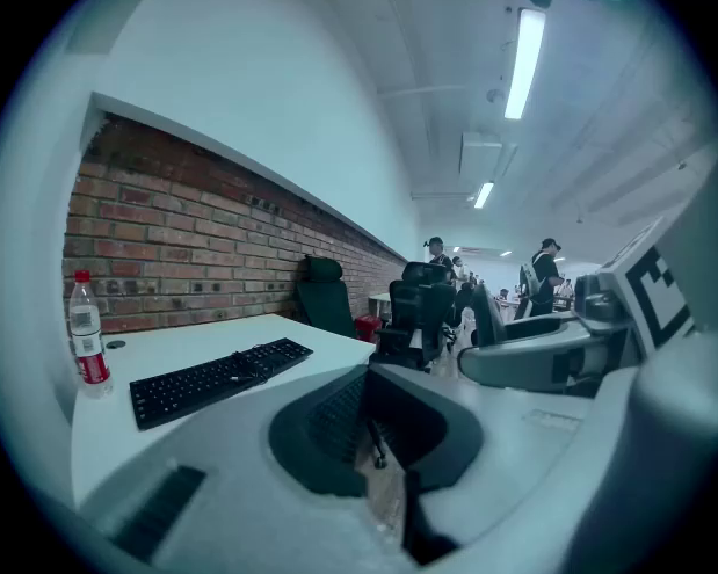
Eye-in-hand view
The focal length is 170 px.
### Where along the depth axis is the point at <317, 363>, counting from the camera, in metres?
around 0.48 metres

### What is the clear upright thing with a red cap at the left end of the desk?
It is a plastic drink bottle with a red and white label.

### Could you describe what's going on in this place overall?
This is a wide, fisheye-style view of a bright indoor workspace with white walls, a section of exposed brick and long ceiling lights. A white desk stands on the left, with office chairs beyond it and several people farther back in the room. Pale grey machine parts fill much of the foreground and the right side.

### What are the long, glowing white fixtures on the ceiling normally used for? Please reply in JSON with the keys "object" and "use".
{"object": "ceiling lights", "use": "lighting up the room"}

